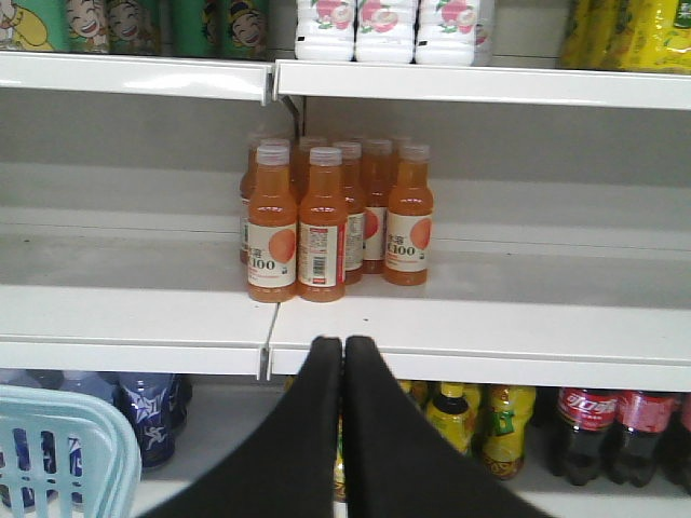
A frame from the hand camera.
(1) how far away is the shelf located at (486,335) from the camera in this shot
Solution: Somewhere near 63.4 centimetres.
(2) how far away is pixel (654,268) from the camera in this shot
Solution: Somewhere near 87.0 centimetres.
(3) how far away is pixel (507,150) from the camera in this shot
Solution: Somewhere near 86.6 centimetres.
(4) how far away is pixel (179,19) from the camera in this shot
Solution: Somewhere near 75.3 centimetres.
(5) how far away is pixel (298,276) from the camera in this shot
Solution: Somewhere near 70.2 centimetres.
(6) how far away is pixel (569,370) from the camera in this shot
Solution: Somewhere near 58.9 centimetres.
